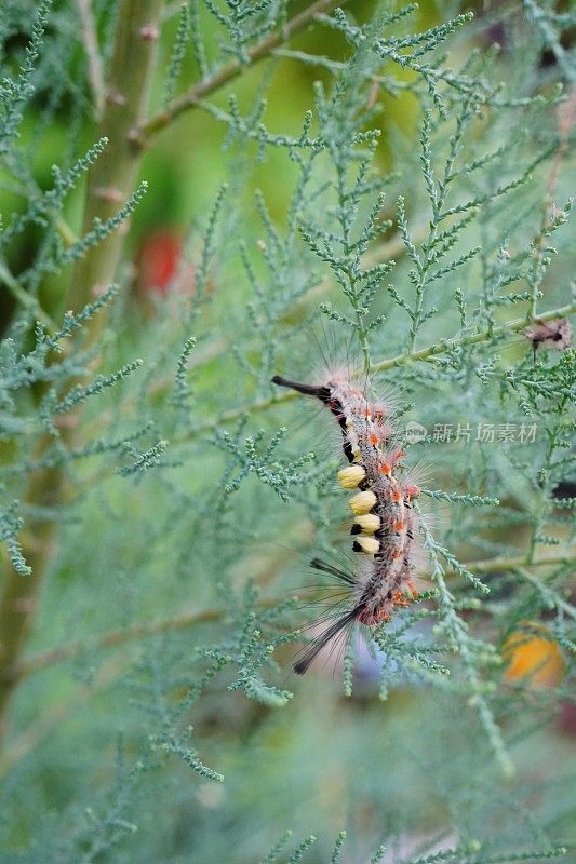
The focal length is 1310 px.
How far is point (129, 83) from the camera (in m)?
0.169
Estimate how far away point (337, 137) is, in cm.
14.9
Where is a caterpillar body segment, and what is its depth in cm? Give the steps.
Pixel: (367, 510)
Edge pixels: (357, 385), (374, 624)
Size in the image = √((374 - 357)² + (624 - 385)²) = 240 px
True size ≈ 2.7 cm
Distance from the camera = focal length × true size / size in the image = 1310 × 2.7 / 240 = 14.7 cm
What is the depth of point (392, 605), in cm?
14.5
